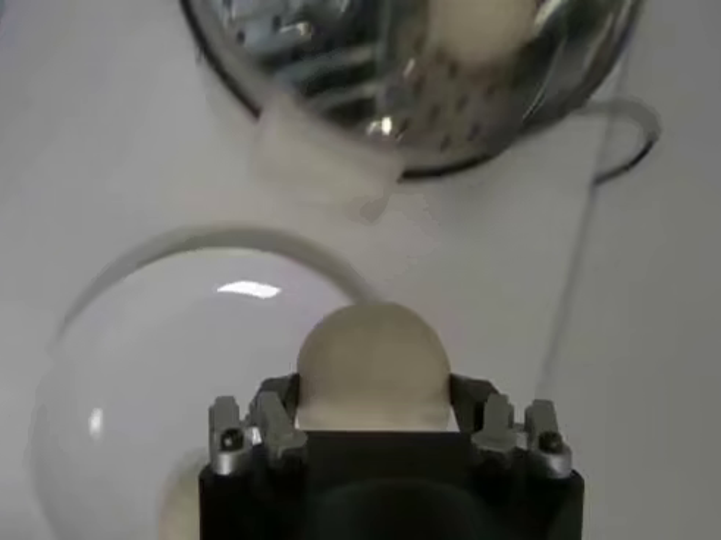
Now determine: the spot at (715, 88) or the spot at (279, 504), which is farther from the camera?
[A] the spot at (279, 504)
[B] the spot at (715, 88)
[B]

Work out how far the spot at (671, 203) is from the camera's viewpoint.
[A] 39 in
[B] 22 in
[B]

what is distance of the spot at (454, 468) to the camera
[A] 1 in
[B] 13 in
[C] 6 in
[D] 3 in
[C]

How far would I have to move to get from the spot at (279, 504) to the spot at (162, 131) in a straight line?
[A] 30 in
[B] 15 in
[B]

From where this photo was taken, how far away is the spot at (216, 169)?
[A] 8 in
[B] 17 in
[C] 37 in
[B]

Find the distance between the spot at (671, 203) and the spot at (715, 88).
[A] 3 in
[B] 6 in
[B]

